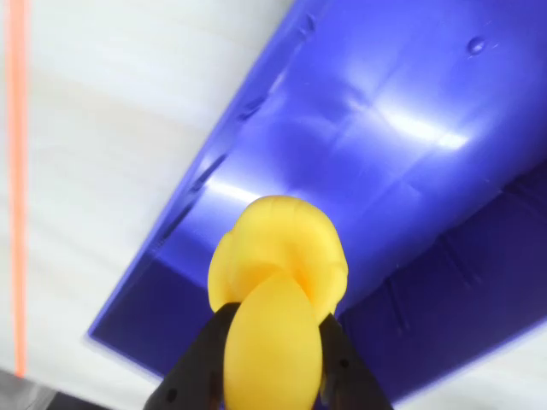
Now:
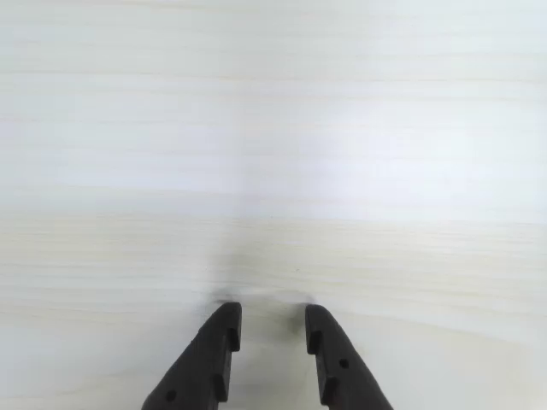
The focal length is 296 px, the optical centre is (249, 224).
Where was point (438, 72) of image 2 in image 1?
out of view
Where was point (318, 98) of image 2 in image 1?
out of view
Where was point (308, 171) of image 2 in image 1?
out of view
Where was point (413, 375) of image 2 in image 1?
out of view
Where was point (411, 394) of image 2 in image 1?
out of view
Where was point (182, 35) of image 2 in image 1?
out of view
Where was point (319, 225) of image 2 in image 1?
out of view
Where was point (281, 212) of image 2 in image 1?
out of view
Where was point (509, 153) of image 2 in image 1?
out of view
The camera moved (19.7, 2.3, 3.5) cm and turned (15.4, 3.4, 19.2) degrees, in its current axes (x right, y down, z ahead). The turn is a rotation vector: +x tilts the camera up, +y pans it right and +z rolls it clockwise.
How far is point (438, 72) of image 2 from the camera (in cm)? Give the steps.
Match in image 1: out of view, so can't triangulate
Depth by eye ≈ 12.3 cm
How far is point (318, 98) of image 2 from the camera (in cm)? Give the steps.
Match in image 1: out of view, so can't triangulate
Depth by eye ≈ 12.7 cm
